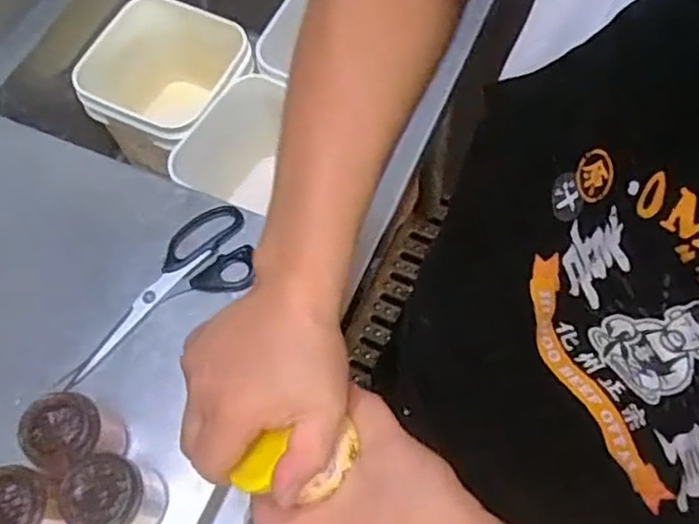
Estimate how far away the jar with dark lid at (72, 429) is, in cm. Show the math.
Opposite edges: (16, 434), (128, 434)
Real size parallel to the image plane ~ 10.0 cm
Apparent size = 128 - 16 = 112 px
Focal length ~ 680 px
Distance from the camera = focal length * real size / apparent size = 680 * 10.0 / 112 = 60.7 cm
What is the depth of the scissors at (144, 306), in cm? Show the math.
Opposite edges: (58, 382), (240, 210)
Real size parallel to the image plane ~ 26.2 cm
Apparent size = sqrt((240 - 58)**2 + (382 - 210)**2) = 250 px
Distance from the camera = focal length * real size / apparent size = 680 * 26.2 / 250 = 71.3 cm
